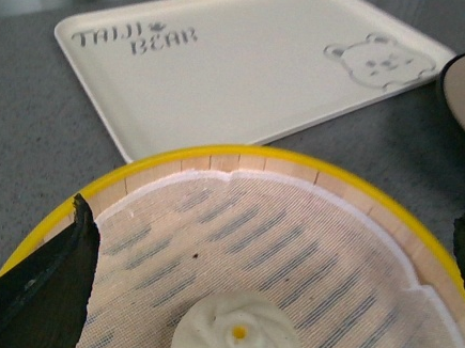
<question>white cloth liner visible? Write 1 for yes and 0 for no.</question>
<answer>1</answer>
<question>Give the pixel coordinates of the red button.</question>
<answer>The camera can't see the red button from here.</answer>
